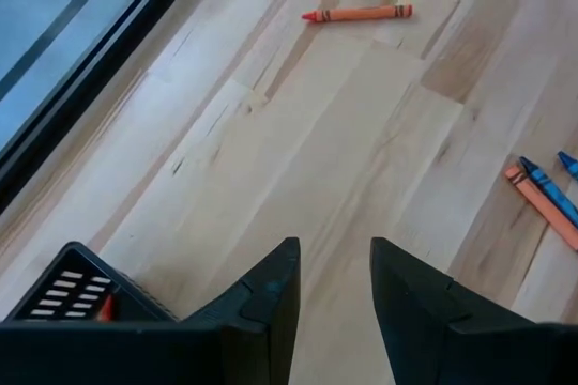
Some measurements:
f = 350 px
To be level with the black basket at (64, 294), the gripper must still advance 3.4 inches.
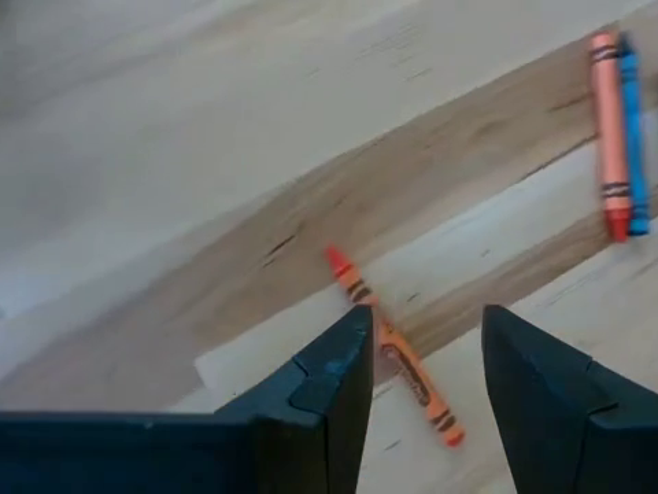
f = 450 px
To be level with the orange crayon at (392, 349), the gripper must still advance 2.2 inches.
